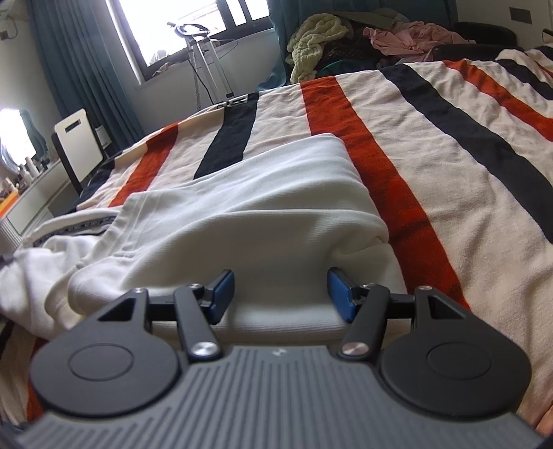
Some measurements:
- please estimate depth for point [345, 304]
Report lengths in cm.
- 10.1 cm
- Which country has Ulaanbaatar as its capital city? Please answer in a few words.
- Mongolia
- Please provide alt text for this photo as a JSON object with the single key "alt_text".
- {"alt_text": "A robot gripper with two black fingers in front of crumpled white fabric on a striped bed, with a window and curtains behind."}
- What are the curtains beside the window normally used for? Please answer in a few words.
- Blocking light and providing privacy
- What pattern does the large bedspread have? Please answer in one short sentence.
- The bedspread has broad orange-red and black stripes on a cream background.
